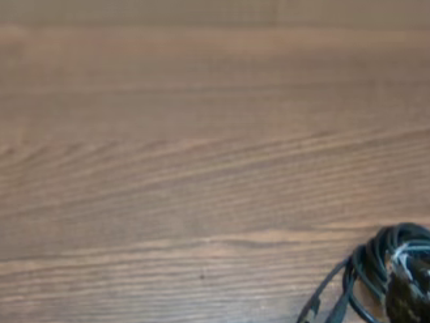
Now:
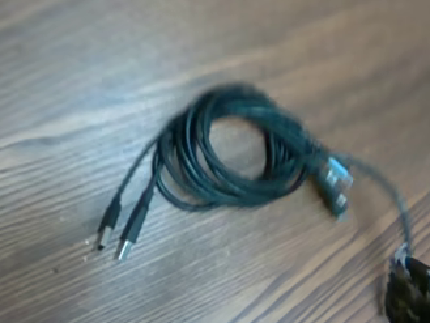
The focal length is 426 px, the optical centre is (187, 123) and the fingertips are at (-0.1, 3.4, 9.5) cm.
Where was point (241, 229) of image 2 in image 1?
out of view
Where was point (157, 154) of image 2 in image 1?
[347, 275]
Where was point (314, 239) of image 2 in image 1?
out of view
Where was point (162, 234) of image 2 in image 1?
out of view
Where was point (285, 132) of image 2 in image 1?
out of view
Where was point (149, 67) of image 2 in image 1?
[335, 211]
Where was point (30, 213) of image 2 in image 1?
[235, 296]
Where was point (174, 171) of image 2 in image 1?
[364, 293]
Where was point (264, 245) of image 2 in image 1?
out of view
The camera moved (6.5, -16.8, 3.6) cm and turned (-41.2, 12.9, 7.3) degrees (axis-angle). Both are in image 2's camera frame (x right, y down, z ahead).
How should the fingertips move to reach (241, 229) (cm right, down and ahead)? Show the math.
Same point in image 1: out of view, so can't triangulate
Depth ≈ 30.8 cm
Right of the camera = (x - centre x) × depth / focal length = (241 - 187) × 30.8 / 426 = 3.9 cm
Down from the camera = (y - centre y) × depth / focal length = (229 - 123) × 30.8 / 426 = 7.7 cm
From the fingertips = (right, down, depth) - fingertips = (3.9, 7.7, 30.8) - (-0.1, 3.4, 9.5) = (4.0, 4.3, 21.3) cm
Would closing now pinch that exact spot? no
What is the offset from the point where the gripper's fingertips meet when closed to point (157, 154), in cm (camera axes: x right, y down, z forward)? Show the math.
Same point in image 1: (347, 275)
Lens distortion: small
Corrected for the turn = (347, 275) rotated by (41.2, -12.9, -7.3) degrees = (241, -61)
Disparity in y = -61 - 154 = -215 px
Pixels from centre = -61 - 123 = -184 px
Depth = (focal length × move down - pixels from centre × move ahead) / disparity = (426 × (-16.8) - (-184) × 3.6) / (-215) = (-7156.8 - (-662.4)) / (-215) = -6494.4 / (-215) = 30.2 cm
Right of the camera = (x - centre x) × depth / focal length = (157 - 187) × 30.2 / 426 = -2.1 cm
Down from the camera = (y - centre y) × depth / focal length = (154 - 123) × 30.2 / 426 = 2.2 cm
From the fingertips = (right, down, depth) - fingertips = (-2.1, 2.2, 30.2) - (-0.1, 3.4, 9.5) = (-2.0, -1.2, 20.7) cm
Would closing now pinch that exact spot? no
